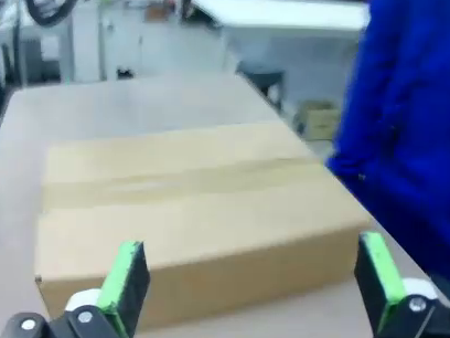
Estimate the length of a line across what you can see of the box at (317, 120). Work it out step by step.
True size ≈ 26.5 cm
Endpoints: (317, 101), (317, 139)
Apparent size = 139 - 101 = 38 px
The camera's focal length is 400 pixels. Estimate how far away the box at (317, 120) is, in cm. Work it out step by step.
Depth = focal length · true size / apparent size = 400 · 26.5 / 38 = 278.9 cm
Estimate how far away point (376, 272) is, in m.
0.11
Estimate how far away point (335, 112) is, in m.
2.63
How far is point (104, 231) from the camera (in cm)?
36.9
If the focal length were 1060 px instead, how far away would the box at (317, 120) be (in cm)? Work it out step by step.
Depth = focal length · true size / apparent size = 1060 · 26.5 / 38 = 739.2 cm
